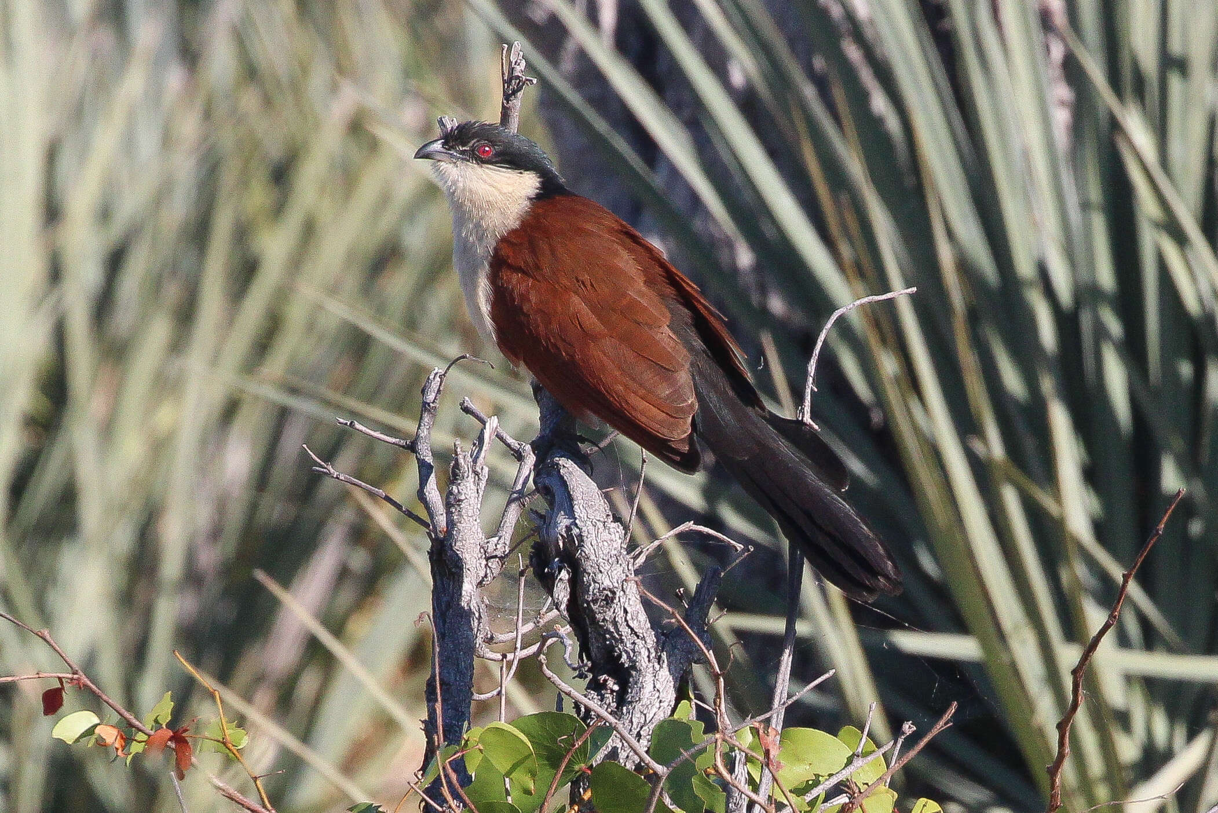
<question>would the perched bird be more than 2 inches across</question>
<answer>yes</answer>
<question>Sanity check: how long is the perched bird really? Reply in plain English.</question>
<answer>Looks like 14.4 inches.</answer>
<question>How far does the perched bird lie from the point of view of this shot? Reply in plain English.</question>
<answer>The depth is 35.8 inches.</answer>
